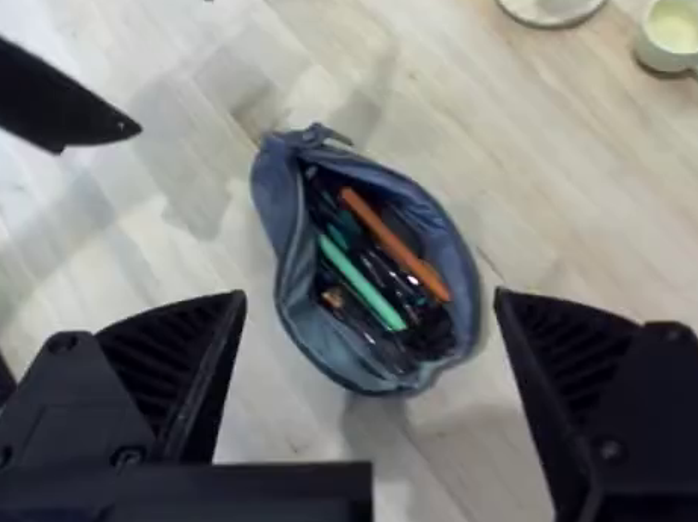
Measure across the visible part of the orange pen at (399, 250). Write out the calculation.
Actual size ~ 11.4 cm
Endpoints: (341, 192), (449, 300)
Size in the image = sqrt((449 - 341)**2 + (300 - 192)**2) = 153 px
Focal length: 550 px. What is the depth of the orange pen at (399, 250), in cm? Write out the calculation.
Depth = focal length * actual size / size in the image = 550 * 11.4 / 153 = 41.0 cm
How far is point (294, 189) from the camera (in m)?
0.389
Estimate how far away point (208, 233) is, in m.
0.480
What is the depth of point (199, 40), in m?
0.526
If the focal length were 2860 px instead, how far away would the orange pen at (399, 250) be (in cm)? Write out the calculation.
Depth = focal length * actual size / size in the image = 2860 * 11.4 / 153 = 213.1 cm
